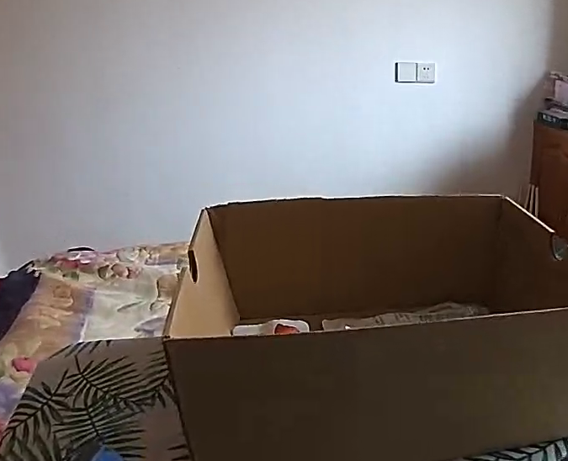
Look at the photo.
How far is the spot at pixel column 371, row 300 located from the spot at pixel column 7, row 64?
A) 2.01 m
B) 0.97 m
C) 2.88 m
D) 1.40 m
A)
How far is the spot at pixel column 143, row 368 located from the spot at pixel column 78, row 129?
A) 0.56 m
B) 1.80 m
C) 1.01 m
B)
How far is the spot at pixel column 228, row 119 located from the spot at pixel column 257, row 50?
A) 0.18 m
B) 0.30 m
B)
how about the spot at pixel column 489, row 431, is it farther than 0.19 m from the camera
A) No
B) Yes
B)
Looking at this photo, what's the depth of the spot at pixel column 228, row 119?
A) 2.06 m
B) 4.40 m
A)
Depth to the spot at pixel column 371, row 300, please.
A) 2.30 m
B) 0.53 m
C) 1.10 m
B)
